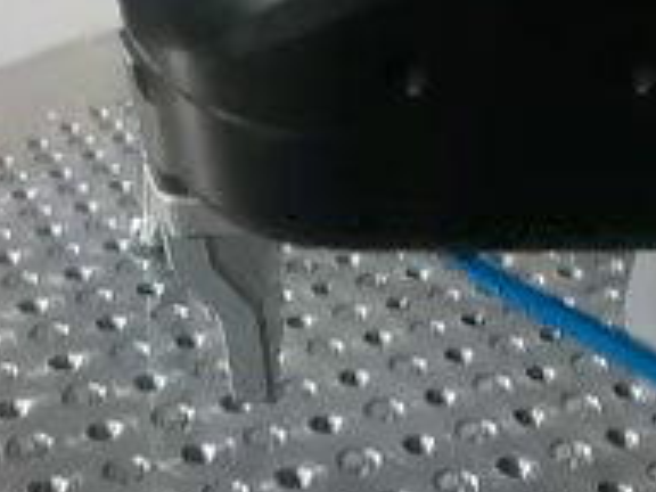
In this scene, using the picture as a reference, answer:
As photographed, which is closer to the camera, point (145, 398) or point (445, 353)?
point (145, 398)

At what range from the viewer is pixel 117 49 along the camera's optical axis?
1.548 ft

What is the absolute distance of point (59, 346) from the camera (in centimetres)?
23.6

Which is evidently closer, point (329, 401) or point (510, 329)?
point (329, 401)

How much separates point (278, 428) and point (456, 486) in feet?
0.126

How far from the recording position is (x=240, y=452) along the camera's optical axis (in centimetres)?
20.3

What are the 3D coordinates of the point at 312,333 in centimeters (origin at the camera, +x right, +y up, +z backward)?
(-0.4, -2.1, -24.9)

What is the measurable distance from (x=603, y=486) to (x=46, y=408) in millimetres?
114

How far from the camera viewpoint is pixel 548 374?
9.46 inches

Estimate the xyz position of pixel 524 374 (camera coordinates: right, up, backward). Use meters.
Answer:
(0.046, -0.030, -0.238)

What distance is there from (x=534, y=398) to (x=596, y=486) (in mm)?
32

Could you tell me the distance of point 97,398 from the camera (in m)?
0.220

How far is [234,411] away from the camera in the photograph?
217 millimetres

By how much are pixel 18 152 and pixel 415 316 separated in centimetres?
15.6

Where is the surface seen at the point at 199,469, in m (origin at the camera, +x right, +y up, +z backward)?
(-0.025, -0.043, -0.197)

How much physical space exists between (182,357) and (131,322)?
0.79 inches

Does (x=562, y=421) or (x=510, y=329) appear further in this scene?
(x=510, y=329)

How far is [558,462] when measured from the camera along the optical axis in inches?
8.13

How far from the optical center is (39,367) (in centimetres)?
22.7

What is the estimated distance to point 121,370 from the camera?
0.749 ft

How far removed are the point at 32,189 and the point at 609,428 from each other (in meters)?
0.188
